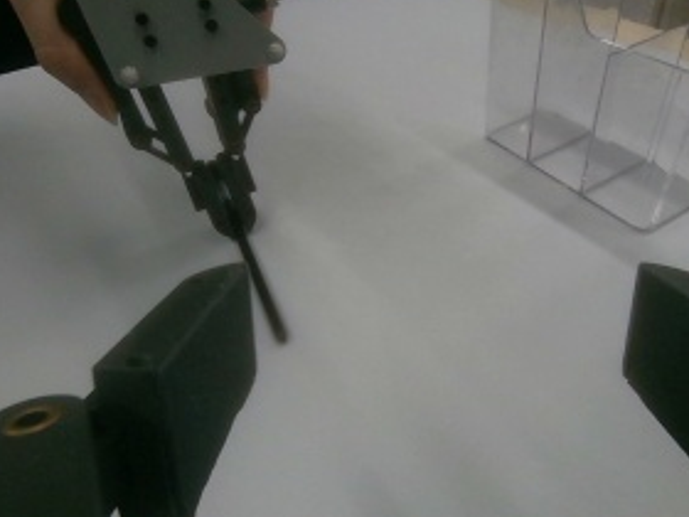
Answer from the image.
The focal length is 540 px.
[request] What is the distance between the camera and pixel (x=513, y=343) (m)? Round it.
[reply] approximately 0.22 m
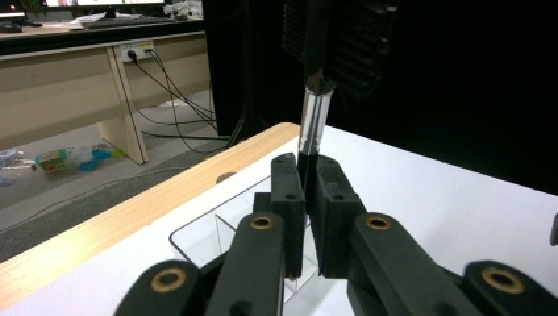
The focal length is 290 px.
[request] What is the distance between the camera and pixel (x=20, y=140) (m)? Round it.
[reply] approximately 1.19 m
